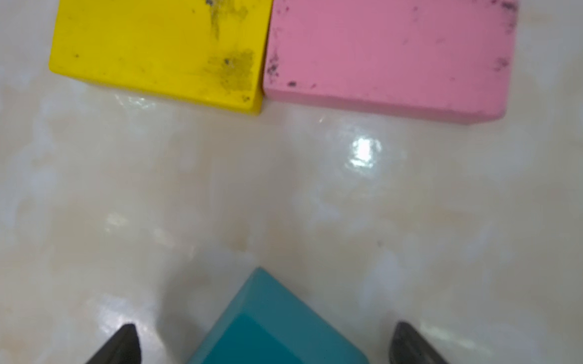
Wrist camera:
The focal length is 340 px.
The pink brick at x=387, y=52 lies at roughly 8.6 cm from the camera.
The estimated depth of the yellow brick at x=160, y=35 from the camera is 8.7 cm.
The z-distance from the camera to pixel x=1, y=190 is 10.5 cm.
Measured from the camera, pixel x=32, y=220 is 10.5 cm away.
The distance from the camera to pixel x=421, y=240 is 10.3 cm.
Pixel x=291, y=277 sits 10.4 cm from the camera.
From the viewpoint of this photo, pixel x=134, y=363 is 9.5 cm away.
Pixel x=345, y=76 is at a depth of 8.6 cm.
